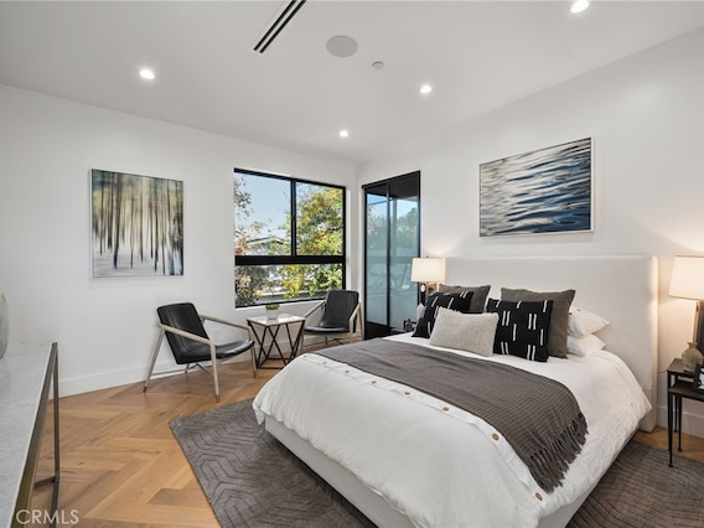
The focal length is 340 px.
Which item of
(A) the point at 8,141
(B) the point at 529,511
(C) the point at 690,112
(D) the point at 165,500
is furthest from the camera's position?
(A) the point at 8,141

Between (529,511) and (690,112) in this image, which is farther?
(690,112)

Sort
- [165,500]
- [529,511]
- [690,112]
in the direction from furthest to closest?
[690,112]
[165,500]
[529,511]

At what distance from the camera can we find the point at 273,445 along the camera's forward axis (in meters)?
2.43

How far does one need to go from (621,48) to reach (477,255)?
2068 mm

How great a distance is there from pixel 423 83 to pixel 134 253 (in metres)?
3.35

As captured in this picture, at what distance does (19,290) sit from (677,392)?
514 centimetres

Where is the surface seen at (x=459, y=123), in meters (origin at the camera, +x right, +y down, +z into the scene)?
(1.24, -1.61, 3.90)

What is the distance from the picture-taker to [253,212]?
4710 millimetres

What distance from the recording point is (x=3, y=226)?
3.10m

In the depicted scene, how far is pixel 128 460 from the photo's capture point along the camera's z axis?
2328mm

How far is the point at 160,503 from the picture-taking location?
6.28 ft

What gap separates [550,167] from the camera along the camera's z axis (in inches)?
123

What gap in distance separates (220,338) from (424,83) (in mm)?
3622

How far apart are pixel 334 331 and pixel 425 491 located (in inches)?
122

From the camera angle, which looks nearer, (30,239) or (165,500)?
(165,500)

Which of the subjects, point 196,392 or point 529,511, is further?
point 196,392

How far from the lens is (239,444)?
246 cm

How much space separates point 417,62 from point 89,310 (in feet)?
12.5

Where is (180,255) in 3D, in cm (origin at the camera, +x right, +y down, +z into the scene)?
(-195, -9, 401)

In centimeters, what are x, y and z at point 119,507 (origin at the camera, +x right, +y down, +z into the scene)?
(-124, 130, 189)

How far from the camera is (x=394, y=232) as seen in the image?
16.4 feet

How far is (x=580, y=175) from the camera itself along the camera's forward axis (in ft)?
9.64
